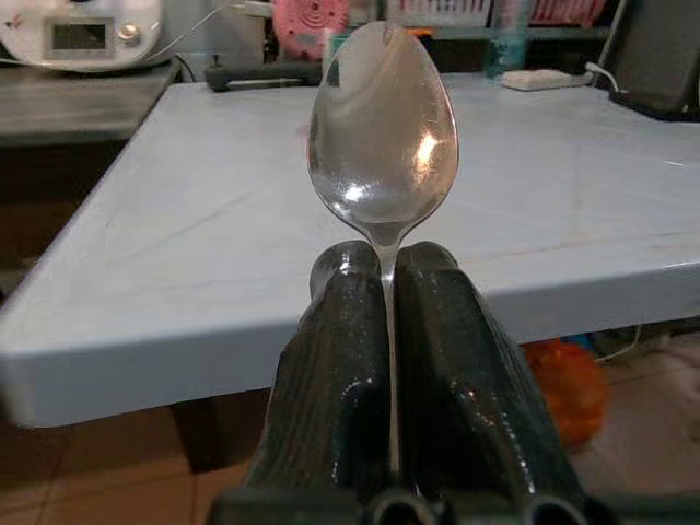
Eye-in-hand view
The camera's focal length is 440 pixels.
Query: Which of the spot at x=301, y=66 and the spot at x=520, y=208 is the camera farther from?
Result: Seen from the camera, of the spot at x=301, y=66 and the spot at x=520, y=208 the further one is the spot at x=301, y=66.
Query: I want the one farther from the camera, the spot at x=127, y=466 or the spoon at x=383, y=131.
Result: For the spot at x=127, y=466 versus the spoon at x=383, y=131, the deeper object is the spot at x=127, y=466.
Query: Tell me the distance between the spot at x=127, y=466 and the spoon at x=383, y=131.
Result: The distance separating the spot at x=127, y=466 and the spoon at x=383, y=131 is roughly 106.2 centimetres.
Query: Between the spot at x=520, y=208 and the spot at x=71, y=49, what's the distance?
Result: Straight-line distance, the spot at x=520, y=208 to the spot at x=71, y=49: 87.7 centimetres.
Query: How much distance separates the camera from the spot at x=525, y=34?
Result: Relative to the camera, the spot at x=525, y=34 sits at a depth of 82.1 centimetres.
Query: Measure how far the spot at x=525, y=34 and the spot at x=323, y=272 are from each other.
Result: Measured in 3D, the distance from the spot at x=525, y=34 to the spot at x=323, y=272 is 90.2 centimetres.
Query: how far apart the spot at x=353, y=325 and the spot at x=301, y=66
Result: The spot at x=301, y=66 lies at a distance from the spot at x=353, y=325 of about 78.6 centimetres.
